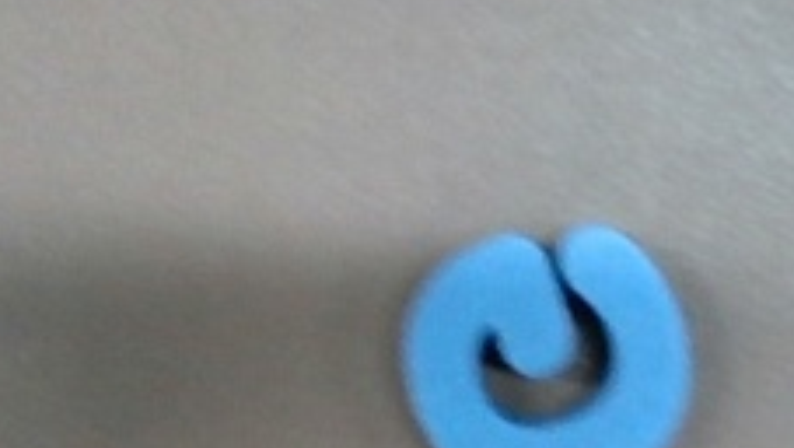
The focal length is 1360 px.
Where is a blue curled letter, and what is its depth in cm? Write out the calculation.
Position in the image: (498, 295)
Endpoints: (408, 384), (686, 353)
Apparent size = √((686 - 408)² + (384 - 353)²) = 280 px
Physical size ≈ 3.1 cm
Depth = focal length × physical size / apparent size = 1360 × 3.1 / 280 = 15.1 cm
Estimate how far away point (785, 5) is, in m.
0.15
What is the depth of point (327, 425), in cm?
16.1
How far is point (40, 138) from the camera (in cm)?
15.9
